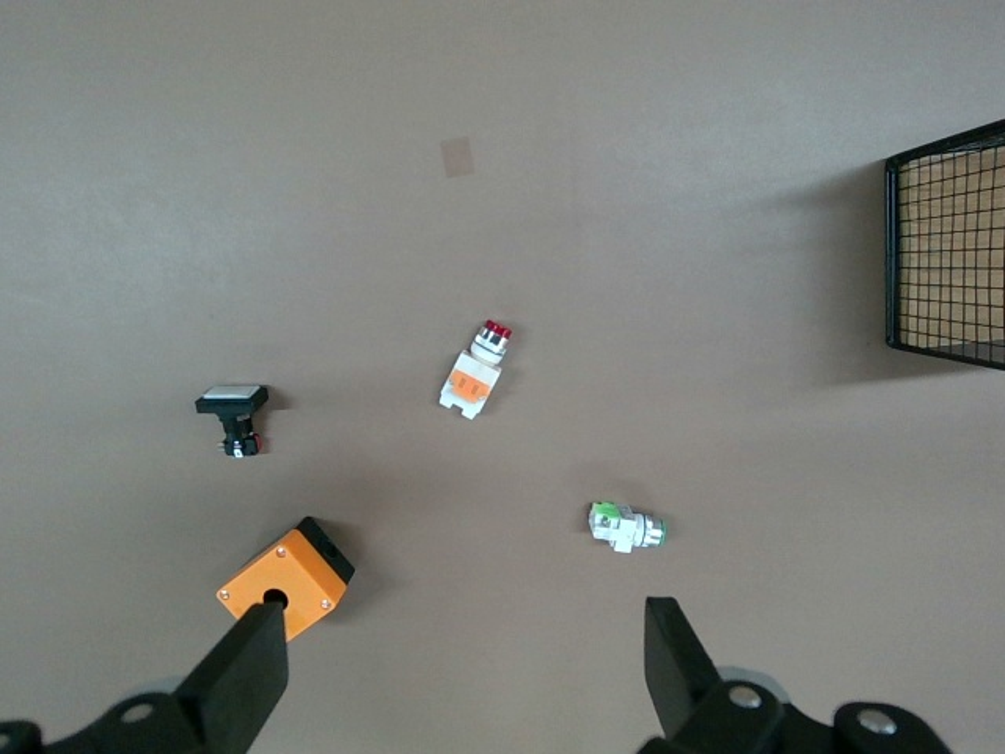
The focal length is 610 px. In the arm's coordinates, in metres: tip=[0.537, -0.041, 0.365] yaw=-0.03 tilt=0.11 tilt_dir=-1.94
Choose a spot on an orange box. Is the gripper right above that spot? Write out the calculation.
Orange box: pixel (285, 578)
Where the gripper would land: (511, 372)
Error right in the picture ≈ -0.189 m
Error up in the picture ≈ -0.159 m
Picture right, in the arm's axes = (cos(yaw), sin(yaw)) = (cos(-0.03), sin(-0.03)) = (1.000, -0.030)
Picture up, in the arm's axes = (-sin(yaw), cos(yaw)) = (0.030, 1.000)
Move = error right × picture right + error up × picture up = -0.189 × (1.000, -0.030) + (-0.159) × (0.030, 1.000) = (-0.194, -0.153) m
New position = tip + move = (0.537, -0.041) + (-0.194, -0.153) = (0.343, -0.194) m
Length of the move = √((-0.194)² + (-0.153)²) = 0.247 m
Lined up (within 0.02 m)? 0.247 ≥ 0.02, so no
